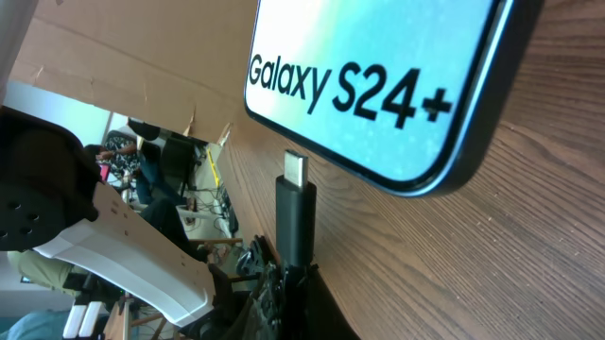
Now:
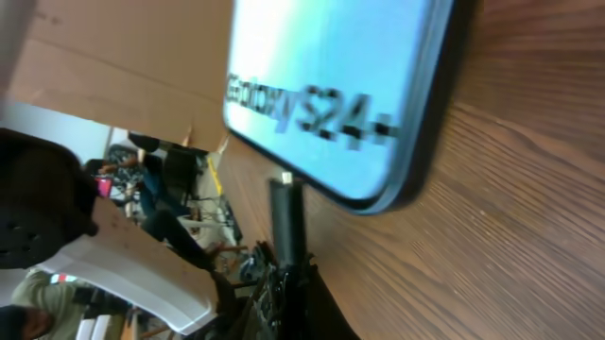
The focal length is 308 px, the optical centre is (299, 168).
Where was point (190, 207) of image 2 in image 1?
[186, 197]
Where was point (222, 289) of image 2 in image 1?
[219, 283]
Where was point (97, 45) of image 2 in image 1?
[102, 28]
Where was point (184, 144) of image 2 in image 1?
[185, 133]
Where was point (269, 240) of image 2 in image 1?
[268, 235]
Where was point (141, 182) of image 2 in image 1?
[138, 170]
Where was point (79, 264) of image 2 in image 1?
[77, 249]
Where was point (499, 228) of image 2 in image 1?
[507, 235]
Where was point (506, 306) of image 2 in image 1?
[510, 315]
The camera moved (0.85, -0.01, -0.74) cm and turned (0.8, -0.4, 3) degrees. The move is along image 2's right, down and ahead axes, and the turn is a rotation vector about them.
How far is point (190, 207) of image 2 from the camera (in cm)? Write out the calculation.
Same point in image 1: (186, 197)
Lens distortion: small
With the camera's turn undone = (186, 197) rotated by (-0.8, 0.4, -3) degrees = (190, 207)
Shift in x = 190 - 190 = 0 px, too small to triangulate
Estimated depth: about 335.8 cm
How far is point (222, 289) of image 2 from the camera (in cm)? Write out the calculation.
Same point in image 1: (219, 283)
Lens distortion: small
With the camera's turn undone = (219, 283) rotated by (-0.8, 0.4, -3) degrees = (227, 292)
Shift in x = 227 - 222 = 5 px, too small to triangulate
Estimated depth: about 39.1 cm
